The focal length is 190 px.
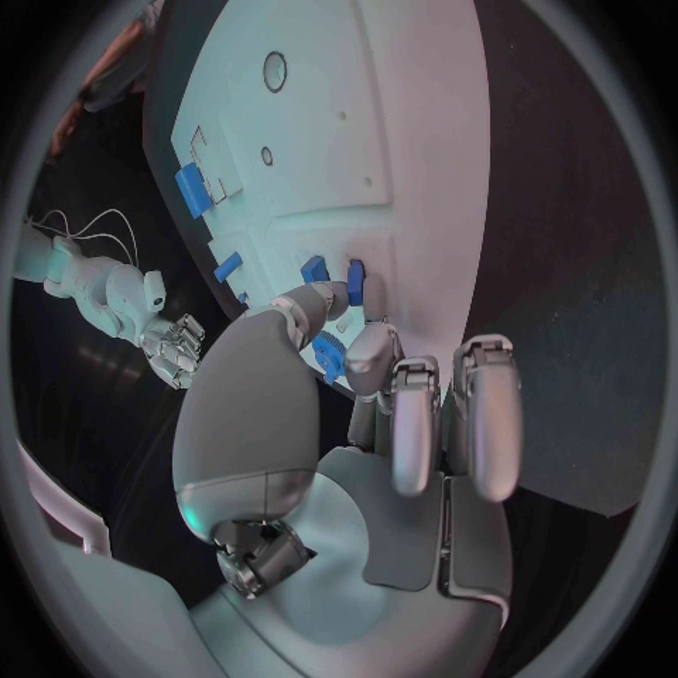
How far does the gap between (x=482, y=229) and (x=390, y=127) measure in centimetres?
6.3

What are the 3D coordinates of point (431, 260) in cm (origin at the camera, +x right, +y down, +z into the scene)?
(5.5, -3.9, 10.6)

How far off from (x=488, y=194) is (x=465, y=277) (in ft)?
0.139

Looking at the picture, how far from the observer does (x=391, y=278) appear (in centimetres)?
12.6

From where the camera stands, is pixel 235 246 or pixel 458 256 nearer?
pixel 458 256

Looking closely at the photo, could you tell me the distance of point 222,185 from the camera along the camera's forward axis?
14.3cm

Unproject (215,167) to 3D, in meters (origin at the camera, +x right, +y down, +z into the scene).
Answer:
(-0.127, -0.137, 0.136)

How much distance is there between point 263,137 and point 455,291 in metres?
0.162

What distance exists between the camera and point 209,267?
43.0cm

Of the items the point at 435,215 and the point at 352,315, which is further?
the point at 352,315

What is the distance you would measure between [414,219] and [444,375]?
0.112 meters

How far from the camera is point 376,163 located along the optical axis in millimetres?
83

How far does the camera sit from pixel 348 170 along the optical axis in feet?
0.304

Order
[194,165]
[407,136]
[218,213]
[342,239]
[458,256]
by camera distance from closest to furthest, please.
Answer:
[407,136] < [458,256] < [342,239] < [194,165] < [218,213]

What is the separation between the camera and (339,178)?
98 millimetres

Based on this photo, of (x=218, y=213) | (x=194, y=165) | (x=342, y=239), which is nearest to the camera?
(x=342, y=239)

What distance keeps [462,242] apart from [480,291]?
30mm

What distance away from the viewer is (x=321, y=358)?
24.8 cm

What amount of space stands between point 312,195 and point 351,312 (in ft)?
0.300

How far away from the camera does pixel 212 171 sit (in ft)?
0.462

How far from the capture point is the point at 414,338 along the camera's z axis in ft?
0.504

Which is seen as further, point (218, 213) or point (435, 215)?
point (218, 213)

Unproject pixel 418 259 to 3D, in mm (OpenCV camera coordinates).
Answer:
(48, -40, 110)
